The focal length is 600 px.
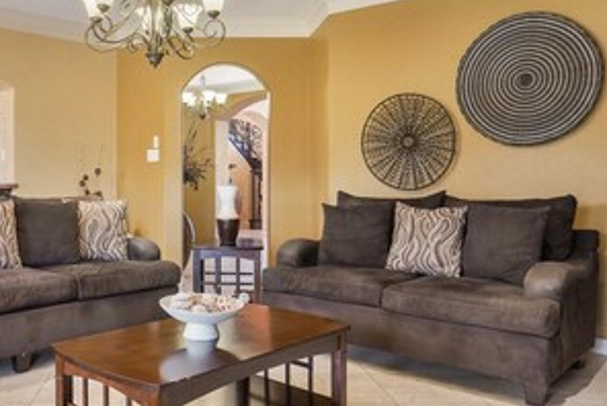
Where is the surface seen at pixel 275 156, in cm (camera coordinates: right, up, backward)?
(-30, 45, -583)

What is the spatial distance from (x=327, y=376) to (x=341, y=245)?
108 centimetres

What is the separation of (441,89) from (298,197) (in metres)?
1.70

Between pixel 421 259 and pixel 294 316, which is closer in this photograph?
pixel 294 316

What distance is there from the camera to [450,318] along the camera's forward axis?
11.4 ft

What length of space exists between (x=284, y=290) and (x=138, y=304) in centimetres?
98

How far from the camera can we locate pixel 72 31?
18.9 ft

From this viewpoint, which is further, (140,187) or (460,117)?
(140,187)

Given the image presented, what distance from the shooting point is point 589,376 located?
387 cm

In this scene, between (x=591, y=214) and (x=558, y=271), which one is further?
(x=591, y=214)

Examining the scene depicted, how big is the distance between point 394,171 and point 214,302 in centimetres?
276

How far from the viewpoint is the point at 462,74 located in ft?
15.3

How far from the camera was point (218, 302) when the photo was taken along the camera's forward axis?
256 cm

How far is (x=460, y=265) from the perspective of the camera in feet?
13.1

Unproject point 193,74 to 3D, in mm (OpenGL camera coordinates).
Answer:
(-1114, 1288, -5867)

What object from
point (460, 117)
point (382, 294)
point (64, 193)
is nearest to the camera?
point (382, 294)

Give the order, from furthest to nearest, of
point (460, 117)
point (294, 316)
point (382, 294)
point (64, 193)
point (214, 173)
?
point (214, 173)
point (64, 193)
point (460, 117)
point (382, 294)
point (294, 316)

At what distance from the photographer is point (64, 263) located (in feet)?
12.7

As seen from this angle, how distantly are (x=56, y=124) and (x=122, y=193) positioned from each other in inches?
40.8

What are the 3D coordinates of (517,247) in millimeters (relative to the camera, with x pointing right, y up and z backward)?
(1204, -247, -3835)

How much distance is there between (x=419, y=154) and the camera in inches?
193

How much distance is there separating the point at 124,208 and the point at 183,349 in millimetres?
2215

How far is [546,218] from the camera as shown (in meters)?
3.89
